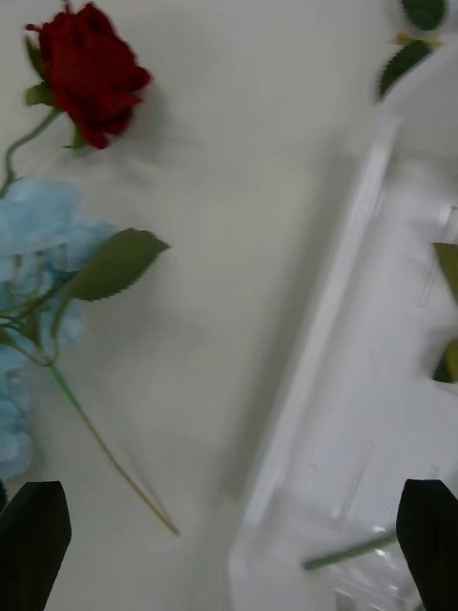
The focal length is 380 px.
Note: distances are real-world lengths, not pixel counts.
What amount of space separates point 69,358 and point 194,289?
124 millimetres

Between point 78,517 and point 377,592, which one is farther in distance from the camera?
point 78,517

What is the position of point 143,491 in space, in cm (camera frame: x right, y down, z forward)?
(-6.7, 15.3, 30.9)

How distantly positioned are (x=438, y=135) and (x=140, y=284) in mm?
236

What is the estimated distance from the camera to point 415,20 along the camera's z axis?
265mm

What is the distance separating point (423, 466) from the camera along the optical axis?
261 millimetres

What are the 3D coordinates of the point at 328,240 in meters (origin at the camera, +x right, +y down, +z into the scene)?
(0.079, -0.050, 0.282)

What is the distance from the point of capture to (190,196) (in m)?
0.299

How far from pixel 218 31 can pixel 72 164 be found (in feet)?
0.521

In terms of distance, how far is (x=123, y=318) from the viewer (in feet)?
1.015

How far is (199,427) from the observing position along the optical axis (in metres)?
0.300

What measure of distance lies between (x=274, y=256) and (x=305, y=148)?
8.5 centimetres

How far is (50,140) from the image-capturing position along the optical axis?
0.318 m

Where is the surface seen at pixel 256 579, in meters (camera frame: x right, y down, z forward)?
(0.022, 0.186, 0.253)

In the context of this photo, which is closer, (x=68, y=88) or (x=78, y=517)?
(x=68, y=88)

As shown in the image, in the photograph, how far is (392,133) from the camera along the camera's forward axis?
235 mm

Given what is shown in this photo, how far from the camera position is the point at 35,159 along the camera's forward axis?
0.320m

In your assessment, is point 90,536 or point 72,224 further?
point 90,536

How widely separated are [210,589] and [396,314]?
26.3 cm

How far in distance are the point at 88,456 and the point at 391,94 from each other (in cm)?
35.1

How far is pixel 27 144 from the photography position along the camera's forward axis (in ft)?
1.055
